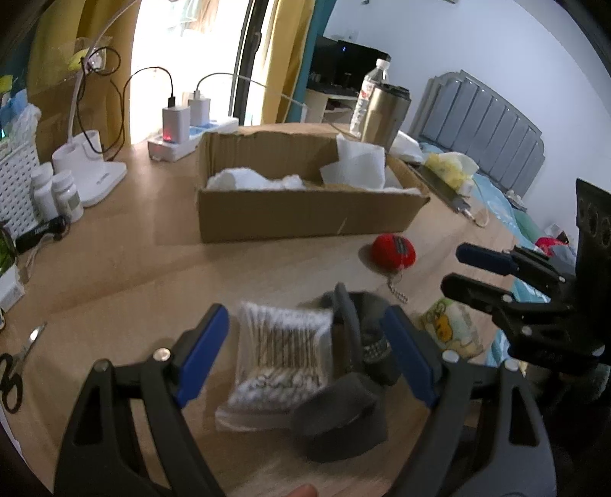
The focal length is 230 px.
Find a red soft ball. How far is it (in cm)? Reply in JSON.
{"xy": [393, 252], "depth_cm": 22.9}
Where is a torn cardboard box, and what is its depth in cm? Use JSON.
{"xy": [277, 150], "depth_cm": 28.3}
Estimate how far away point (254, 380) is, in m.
0.116
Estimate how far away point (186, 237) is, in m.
0.214
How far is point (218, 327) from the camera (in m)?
0.099
